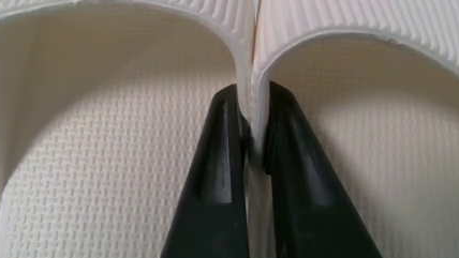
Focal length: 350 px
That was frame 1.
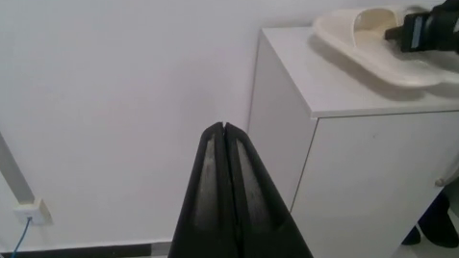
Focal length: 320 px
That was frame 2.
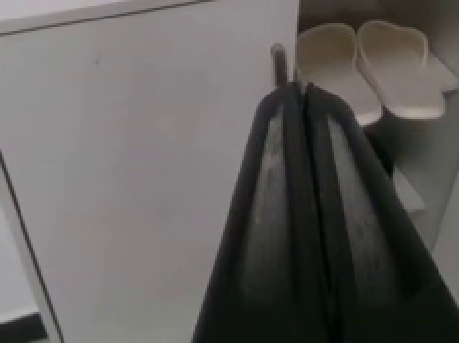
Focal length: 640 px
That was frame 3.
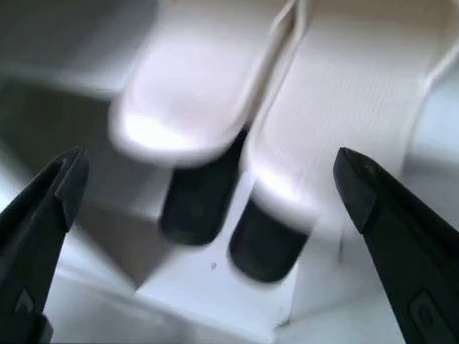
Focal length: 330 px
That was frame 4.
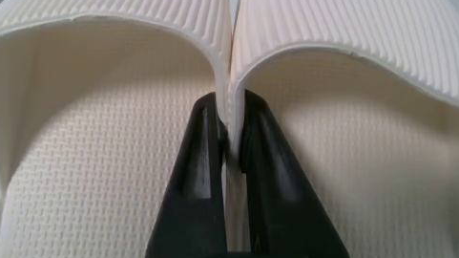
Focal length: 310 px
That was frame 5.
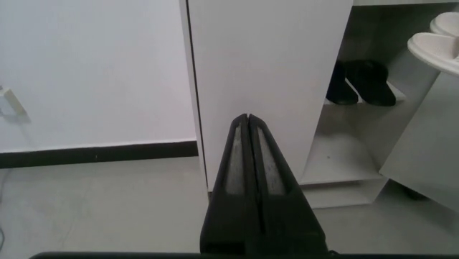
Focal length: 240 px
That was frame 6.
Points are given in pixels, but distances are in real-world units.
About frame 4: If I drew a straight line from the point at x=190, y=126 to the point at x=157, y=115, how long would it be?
The segment joining the point at x=190, y=126 and the point at x=157, y=115 has a length of 2.3 cm.
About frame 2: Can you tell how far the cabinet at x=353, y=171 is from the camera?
The camera is separated from the cabinet at x=353, y=171 by 42.8 cm.
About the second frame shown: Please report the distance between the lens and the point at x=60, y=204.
As far as I can tell, the point at x=60, y=204 is 76.6 cm from the camera.
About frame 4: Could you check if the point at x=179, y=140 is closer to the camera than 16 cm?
no
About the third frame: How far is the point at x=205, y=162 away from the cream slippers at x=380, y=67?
From the point at x=205, y=162 to the cream slippers at x=380, y=67 it is 24.8 cm.
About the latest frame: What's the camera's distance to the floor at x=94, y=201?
From the lens, the floor at x=94, y=201 is about 71.4 cm away.
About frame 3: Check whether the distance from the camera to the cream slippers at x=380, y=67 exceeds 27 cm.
yes
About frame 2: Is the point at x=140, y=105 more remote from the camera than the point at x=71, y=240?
no
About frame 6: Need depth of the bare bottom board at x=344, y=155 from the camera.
From where the picture was taken, the bare bottom board at x=344, y=155 is about 67.0 cm away.
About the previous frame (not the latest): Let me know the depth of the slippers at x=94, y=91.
The slippers at x=94, y=91 lie at roughly 20.9 cm from the camera.
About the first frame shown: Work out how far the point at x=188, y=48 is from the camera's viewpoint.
The z-distance from the camera to the point at x=188, y=48 is 20.5 cm.
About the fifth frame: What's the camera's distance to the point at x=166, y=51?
The point at x=166, y=51 sits 20.9 cm from the camera.
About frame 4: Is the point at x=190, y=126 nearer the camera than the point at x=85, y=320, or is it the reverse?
The point at x=190, y=126 and the point at x=85, y=320 differ in depth, and the closer of them is the point at x=190, y=126.
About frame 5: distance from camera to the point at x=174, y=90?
The point at x=174, y=90 appears at a camera distance of 21.0 cm.
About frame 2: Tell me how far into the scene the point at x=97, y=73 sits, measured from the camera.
Seen from the camera, the point at x=97, y=73 lies at a depth of 56.8 cm.
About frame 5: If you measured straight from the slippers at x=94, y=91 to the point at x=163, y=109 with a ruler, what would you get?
A straight line from the slippers at x=94, y=91 to the point at x=163, y=109 would be 5.1 cm long.
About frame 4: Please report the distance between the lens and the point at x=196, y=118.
The distance between the camera and the point at x=196, y=118 comes out to 21.1 cm.
